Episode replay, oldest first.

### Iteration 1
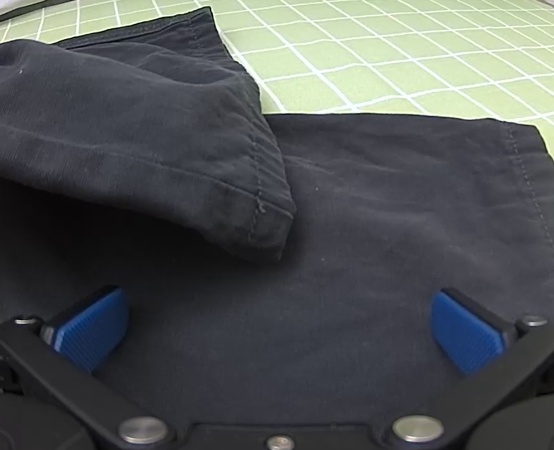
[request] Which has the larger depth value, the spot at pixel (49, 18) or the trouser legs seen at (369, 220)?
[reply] the spot at pixel (49, 18)

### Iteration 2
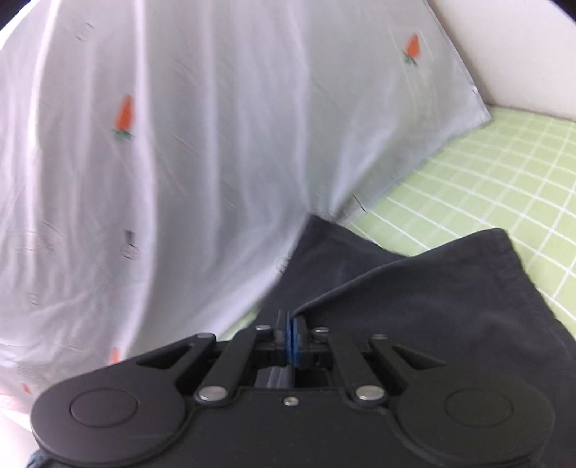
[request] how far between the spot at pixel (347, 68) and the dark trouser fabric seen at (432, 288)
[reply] approx. 34.4 cm
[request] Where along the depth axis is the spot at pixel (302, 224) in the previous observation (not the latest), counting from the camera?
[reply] approx. 17.0 cm
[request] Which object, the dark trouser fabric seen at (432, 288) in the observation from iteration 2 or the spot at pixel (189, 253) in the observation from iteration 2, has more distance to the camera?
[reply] the spot at pixel (189, 253) in the observation from iteration 2
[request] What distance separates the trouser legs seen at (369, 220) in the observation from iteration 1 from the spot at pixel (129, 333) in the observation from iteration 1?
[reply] approx. 9.6 cm
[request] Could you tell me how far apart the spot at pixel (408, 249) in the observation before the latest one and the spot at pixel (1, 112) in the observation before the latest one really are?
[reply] approx. 14.1 cm
